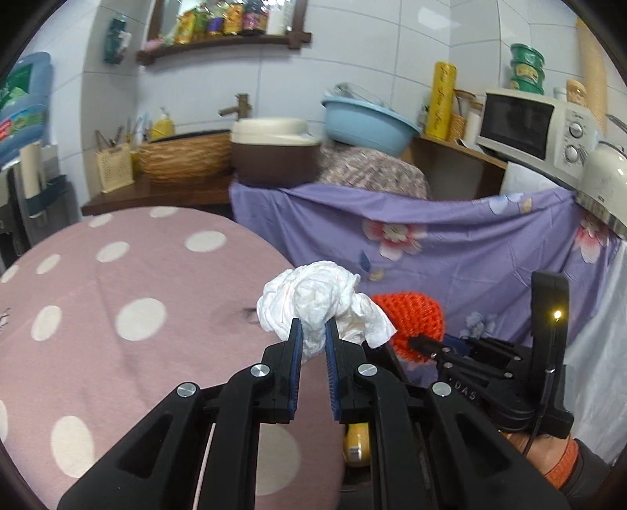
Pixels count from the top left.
Q: Give me the range from the camera to the tissue wad at (313,302). No need to be exact. Tell me briefly.
A: Approximately 13 cm.
Q: Work out whether the spot at pixel (331,79) or the spot at pixel (468,370) is the more distant one. Tell me briefly.
A: The spot at pixel (331,79) is the farther one.
Q: Give me the depth of the spot at pixel (504,344). No need to be exact. Tell me briefly.
A: Close to 16 cm.
Q: Depth estimate for the spot at pixel (228,77), please. No need to be exact. Tell me briefly.
A: Its depth is about 73 cm.
